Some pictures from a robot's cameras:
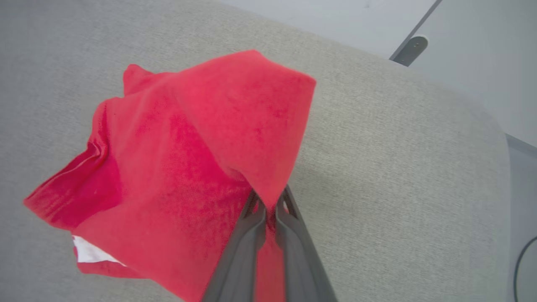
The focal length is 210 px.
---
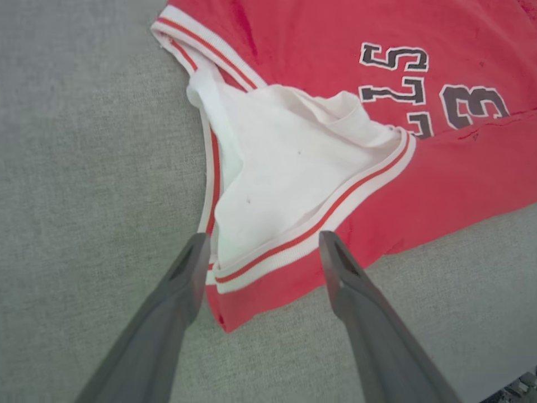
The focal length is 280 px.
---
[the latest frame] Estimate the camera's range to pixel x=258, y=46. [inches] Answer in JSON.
{"answer_in": 7.7}
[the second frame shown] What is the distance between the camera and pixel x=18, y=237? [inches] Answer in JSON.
{"answer_in": 6.1}
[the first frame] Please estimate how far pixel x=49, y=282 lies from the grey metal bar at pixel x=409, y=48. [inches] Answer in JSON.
{"answer_in": 26.7}
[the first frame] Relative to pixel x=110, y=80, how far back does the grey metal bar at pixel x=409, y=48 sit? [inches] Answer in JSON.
{"answer_in": 9.1}
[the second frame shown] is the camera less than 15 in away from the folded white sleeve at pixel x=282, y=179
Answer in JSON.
{"answer": true}
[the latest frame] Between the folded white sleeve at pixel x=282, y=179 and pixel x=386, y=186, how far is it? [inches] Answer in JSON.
{"answer_in": 3.0}
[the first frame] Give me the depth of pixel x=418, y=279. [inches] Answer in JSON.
{"answer_in": 8.1}
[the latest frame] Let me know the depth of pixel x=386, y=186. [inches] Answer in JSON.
{"answer_in": 7.5}
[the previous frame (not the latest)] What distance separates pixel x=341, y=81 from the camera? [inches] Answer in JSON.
{"answer_in": 10.5}
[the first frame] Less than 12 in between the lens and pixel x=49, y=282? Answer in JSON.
{"answer": true}
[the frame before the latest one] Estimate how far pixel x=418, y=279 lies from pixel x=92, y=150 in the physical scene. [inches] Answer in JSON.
{"answer_in": 13.1}
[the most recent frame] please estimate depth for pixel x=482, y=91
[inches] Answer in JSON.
{"answer_in": 10.2}
